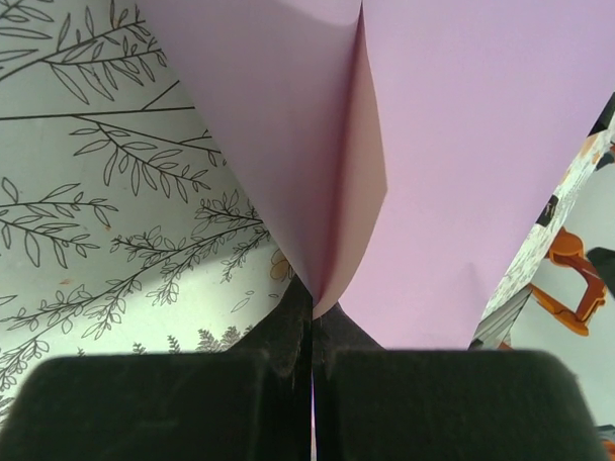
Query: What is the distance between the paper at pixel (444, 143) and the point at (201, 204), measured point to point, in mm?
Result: 123
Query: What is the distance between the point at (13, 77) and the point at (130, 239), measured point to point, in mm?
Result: 49
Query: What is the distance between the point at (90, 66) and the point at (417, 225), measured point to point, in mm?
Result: 167
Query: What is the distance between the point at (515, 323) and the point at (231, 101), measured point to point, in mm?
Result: 801
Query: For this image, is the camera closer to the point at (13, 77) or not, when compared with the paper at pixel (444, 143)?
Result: yep
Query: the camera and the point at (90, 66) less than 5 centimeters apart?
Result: nope
